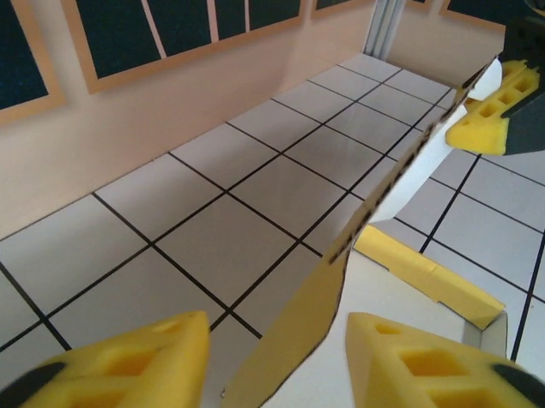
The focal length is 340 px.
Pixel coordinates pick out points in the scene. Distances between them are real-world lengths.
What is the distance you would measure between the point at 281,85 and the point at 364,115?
0.453 feet

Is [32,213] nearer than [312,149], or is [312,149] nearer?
[32,213]

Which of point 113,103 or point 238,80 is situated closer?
point 113,103

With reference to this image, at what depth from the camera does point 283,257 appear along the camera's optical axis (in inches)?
12.68

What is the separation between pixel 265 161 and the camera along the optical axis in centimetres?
42.0

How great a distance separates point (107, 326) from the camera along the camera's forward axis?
0.259 metres

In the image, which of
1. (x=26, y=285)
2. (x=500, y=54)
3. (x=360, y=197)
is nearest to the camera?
(x=500, y=54)

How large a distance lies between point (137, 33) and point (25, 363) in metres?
0.282

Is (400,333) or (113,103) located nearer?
(400,333)

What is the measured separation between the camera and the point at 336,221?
0.361 meters

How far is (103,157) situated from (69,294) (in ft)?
0.461

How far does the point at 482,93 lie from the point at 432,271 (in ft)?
0.485

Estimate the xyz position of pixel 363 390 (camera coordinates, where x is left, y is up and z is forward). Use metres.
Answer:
(-0.022, -0.046, 0.082)

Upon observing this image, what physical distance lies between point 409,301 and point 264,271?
13.2cm

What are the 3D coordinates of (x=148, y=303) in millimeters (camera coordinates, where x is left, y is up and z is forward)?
(101, -82, 275)

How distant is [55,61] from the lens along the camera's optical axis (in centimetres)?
26.5

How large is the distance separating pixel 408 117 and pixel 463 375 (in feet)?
1.743

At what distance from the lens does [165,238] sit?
32.2 cm

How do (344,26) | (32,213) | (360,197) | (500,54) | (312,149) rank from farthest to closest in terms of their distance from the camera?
(344,26)
(312,149)
(360,197)
(32,213)
(500,54)

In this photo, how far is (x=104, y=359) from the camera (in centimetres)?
6.9

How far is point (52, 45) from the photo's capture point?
259 mm

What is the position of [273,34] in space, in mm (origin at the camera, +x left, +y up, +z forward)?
(-1, 229, 457)

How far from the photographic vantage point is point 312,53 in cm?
56.2
